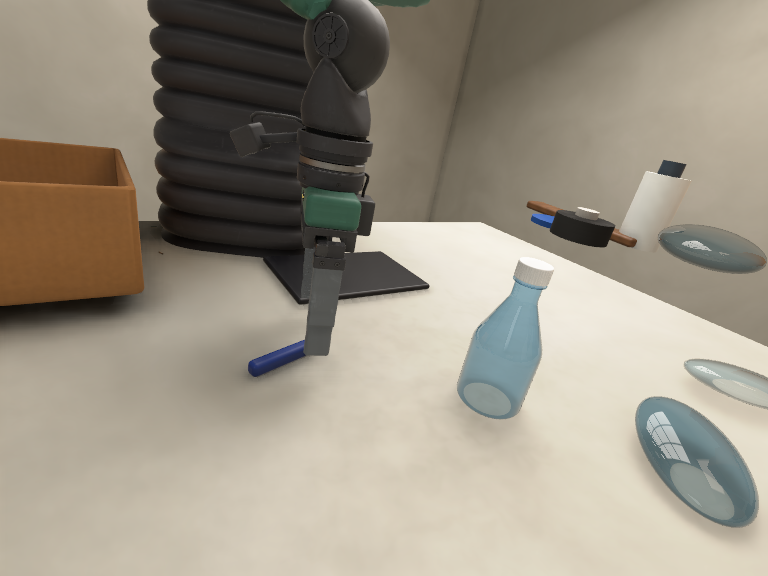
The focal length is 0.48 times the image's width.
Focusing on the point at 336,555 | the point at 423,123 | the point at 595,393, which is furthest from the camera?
the point at 423,123

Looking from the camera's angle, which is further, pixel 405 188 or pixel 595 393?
pixel 405 188

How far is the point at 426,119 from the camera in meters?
2.716

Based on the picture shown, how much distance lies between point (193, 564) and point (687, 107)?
226.7 centimetres

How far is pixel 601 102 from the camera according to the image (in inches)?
77.90

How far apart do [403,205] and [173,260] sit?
247.1 centimetres

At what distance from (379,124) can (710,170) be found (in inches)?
69.94

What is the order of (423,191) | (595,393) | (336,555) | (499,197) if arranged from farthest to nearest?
(423,191) > (499,197) > (595,393) > (336,555)

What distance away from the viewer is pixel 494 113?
252.5 cm

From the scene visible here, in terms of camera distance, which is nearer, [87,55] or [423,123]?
[87,55]

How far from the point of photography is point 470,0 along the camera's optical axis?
250.2cm

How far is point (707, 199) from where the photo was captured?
1.663 m

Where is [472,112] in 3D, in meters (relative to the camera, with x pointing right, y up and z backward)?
(0.614, 1.219, -2.674)

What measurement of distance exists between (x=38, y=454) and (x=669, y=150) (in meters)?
2.272

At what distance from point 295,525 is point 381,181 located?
264.5 centimetres

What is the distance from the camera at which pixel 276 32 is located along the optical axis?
1.907 feet

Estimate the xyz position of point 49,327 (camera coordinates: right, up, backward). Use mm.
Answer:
(-345, -41, -397)

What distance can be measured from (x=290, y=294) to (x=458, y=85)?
2706 mm

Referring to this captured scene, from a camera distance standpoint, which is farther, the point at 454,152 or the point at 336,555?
the point at 454,152

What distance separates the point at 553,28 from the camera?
7.050ft

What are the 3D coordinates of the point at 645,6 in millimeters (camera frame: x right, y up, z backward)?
(1211, 1304, -1783)

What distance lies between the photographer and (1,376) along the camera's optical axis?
1.078 ft

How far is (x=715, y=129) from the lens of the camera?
5.314ft
